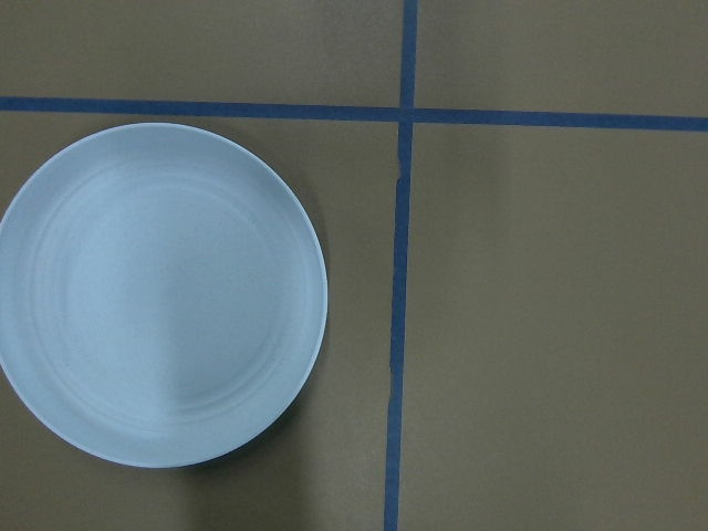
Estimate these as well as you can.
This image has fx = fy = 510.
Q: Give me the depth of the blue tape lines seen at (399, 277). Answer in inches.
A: 14.3 inches
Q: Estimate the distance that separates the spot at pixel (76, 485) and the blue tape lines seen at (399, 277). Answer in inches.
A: 10.9 inches
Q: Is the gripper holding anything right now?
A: No gripper is visible, and nothing appears to be held
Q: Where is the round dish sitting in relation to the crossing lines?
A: The round dish is on the flat surface, to the left of the vertical line and below the horizontal one.
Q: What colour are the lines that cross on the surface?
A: Dark blue
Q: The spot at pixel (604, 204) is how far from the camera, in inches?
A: 14.3 inches
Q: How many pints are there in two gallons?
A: 16 pints
